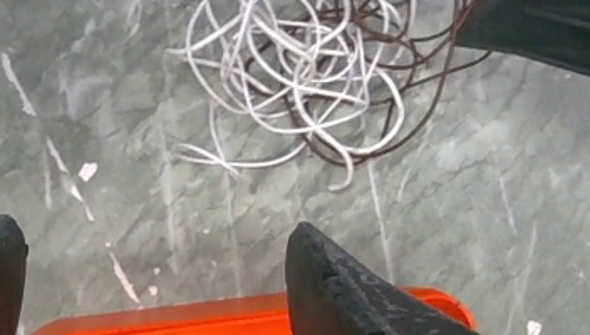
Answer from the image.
Question: The point at 81,293: less than 520mm from camera? Yes or no?
Answer: yes

Question: The point at 106,5: less than 200mm from camera? Yes or no?
Answer: no

Question: The point at 165,116: less than 170mm from camera? Yes or no?
Answer: no

Question: The point at 51,195: less than 690mm from camera? Yes or no?
Answer: yes

Question: The point at 414,114: less than 200mm from camera? Yes or no?
Answer: no

